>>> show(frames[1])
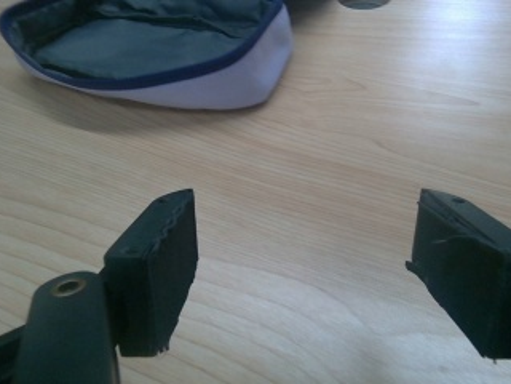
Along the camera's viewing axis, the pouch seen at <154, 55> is 282 mm out.
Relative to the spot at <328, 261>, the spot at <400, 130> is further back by 44 mm.
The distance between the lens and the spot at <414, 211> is 175 mm.
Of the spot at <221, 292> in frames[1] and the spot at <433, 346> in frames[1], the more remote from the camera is the spot at <221, 292> in frames[1].
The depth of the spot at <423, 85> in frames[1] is 230 mm.
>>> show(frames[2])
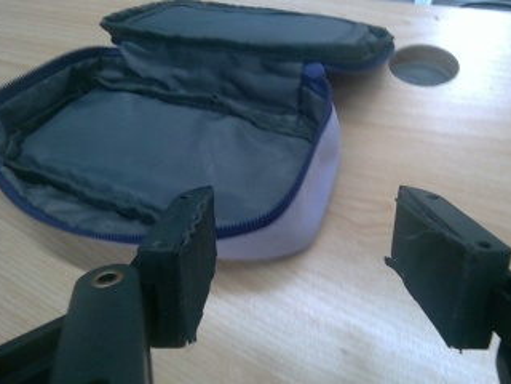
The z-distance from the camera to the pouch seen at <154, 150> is 229 mm.
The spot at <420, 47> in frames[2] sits 262 mm from the camera.
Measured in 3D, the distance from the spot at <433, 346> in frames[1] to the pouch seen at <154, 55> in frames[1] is 272 mm.
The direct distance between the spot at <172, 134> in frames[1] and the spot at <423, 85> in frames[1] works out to 173 mm.
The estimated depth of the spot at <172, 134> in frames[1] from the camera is 234 mm.
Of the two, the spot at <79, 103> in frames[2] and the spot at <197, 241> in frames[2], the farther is the spot at <79, 103> in frames[2].
